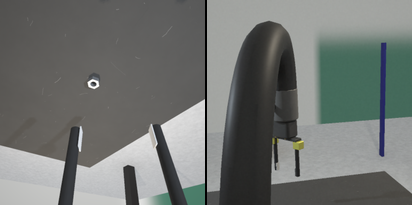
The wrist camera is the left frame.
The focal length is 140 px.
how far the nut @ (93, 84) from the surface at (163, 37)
about 117 millimeters

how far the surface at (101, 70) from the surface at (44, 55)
about 81 millimeters

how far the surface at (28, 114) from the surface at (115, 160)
about 2715 millimeters

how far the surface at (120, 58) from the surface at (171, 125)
about 1971 millimeters

